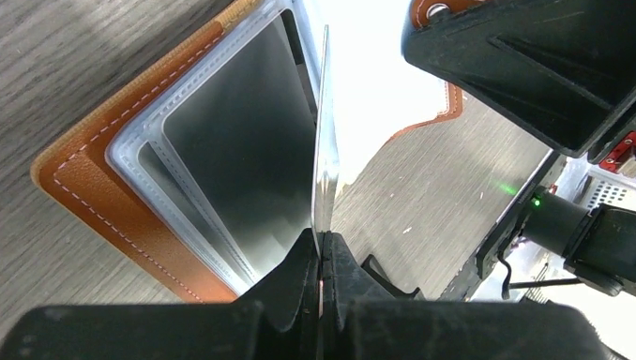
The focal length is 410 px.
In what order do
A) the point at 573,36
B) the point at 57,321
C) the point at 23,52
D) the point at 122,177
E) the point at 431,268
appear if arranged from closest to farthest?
the point at 57,321, the point at 23,52, the point at 122,177, the point at 573,36, the point at 431,268

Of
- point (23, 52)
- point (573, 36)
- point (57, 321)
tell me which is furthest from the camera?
point (573, 36)

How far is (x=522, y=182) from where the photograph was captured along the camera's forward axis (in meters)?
0.446

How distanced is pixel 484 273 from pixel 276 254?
1.228 feet

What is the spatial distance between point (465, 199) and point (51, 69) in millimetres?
308

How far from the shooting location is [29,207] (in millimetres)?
103

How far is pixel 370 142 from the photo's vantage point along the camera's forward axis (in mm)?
187

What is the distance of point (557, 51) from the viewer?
0.455ft

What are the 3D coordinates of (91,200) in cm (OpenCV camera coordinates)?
(-6.0, 0.5, 10.7)

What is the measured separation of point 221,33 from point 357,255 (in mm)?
163

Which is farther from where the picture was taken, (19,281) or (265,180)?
(265,180)

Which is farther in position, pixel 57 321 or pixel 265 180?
pixel 265 180

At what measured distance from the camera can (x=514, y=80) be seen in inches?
6.02

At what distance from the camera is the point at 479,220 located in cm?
39.4

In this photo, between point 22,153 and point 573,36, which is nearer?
point 22,153

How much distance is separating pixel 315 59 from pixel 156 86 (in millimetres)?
54

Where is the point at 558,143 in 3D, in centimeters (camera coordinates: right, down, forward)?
(8.9, -1.3, 14.8)

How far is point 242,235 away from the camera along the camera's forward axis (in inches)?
6.01

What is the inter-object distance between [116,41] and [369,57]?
0.092 metres

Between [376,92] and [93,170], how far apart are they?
112 millimetres

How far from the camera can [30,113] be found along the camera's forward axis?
9.4 cm

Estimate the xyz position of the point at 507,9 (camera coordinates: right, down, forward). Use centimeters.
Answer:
(6.5, -5.8, 13.7)

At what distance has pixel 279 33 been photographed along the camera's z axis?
12.4cm
